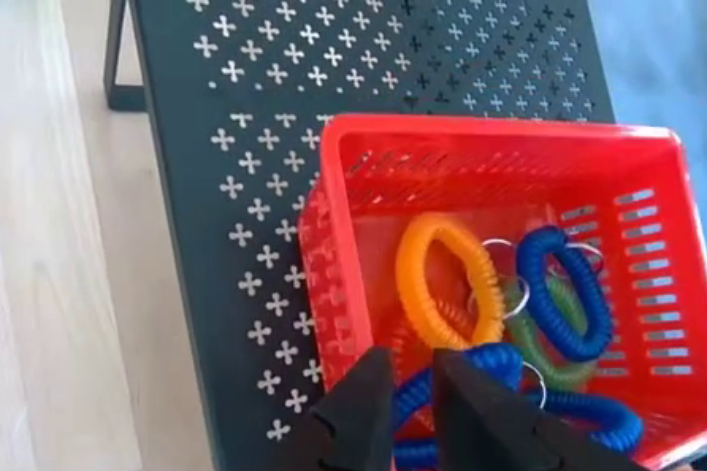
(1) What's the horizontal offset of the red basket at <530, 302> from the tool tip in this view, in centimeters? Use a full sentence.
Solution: The left/right gap between the gripper fingers and the red basket at <530, 302> measures 5cm to the right.
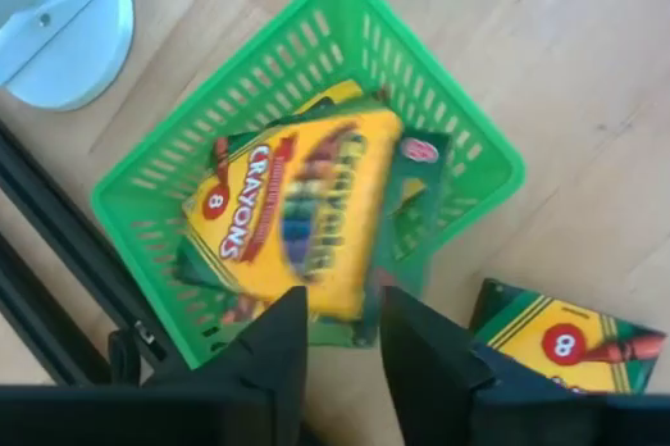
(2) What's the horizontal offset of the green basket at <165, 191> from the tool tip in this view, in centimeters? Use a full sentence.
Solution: The left/right gap between the gripper fingers and the green basket at <165, 191> measures 8cm to the left.
